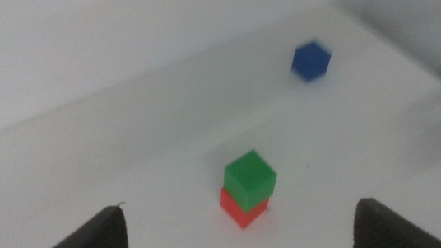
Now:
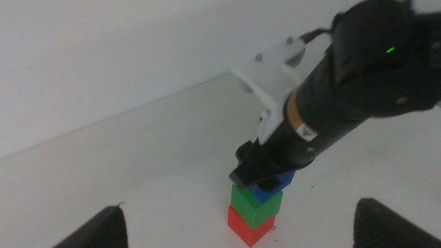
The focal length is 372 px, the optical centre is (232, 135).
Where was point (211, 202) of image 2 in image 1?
[204, 182]
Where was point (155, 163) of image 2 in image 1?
[147, 142]
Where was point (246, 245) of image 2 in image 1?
[239, 227]
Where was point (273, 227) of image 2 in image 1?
[267, 208]
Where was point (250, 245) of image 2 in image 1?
[243, 227]
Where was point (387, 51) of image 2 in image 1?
moved
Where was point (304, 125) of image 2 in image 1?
moved
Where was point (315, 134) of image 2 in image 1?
moved
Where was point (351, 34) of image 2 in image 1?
moved
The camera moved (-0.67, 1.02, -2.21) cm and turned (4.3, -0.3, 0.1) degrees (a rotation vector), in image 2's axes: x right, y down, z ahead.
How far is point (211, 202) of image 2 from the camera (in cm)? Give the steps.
Match in image 1: (204, 182)
Lens distortion: small
With the camera's turn undone = (204, 182) rotated by (-4.3, 0.3, -0.1) degrees = (206, 211)
Parallax in y = 211 - 202 = 9 px, too small to triangulate
Depth: about 59.9 cm
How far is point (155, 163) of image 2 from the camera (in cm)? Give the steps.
Match in image 1: (147, 142)
Lens distortion: small
With the camera's turn undone = (147, 142) rotated by (-4.3, 0.3, -0.1) degrees = (149, 170)
Parallax in y = 170 - 163 = 7 px, too small to triangulate
Depth: about 65.6 cm
